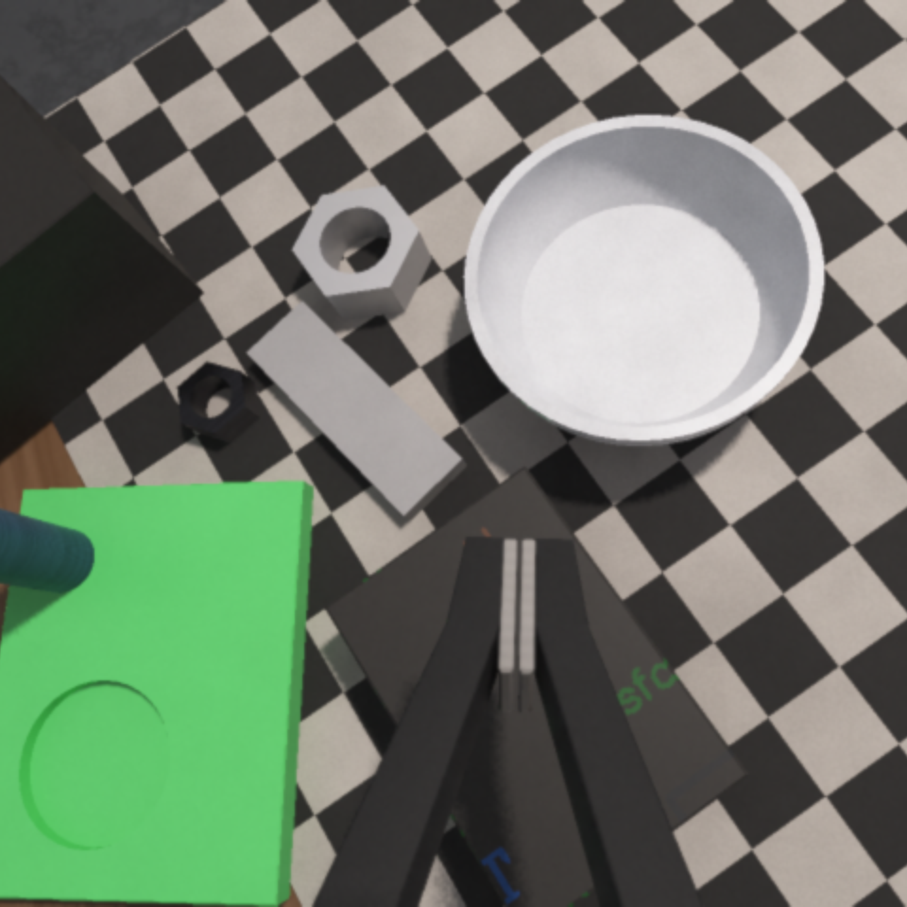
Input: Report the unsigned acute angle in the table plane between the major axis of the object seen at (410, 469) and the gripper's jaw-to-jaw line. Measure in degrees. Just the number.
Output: 44
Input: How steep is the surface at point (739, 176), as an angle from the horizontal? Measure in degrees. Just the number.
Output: 78
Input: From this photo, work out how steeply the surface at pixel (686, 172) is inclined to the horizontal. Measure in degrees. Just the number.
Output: 68
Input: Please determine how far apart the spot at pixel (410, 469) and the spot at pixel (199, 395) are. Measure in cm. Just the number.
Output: 7
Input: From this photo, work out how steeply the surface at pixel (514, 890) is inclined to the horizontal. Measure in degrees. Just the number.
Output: 1
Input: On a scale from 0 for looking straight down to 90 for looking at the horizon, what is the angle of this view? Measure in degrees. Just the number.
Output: 19
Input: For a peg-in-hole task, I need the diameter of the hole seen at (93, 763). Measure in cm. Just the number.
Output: 4
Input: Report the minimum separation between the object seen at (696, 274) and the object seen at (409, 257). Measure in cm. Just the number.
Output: 2
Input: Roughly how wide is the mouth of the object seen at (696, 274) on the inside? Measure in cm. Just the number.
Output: 8
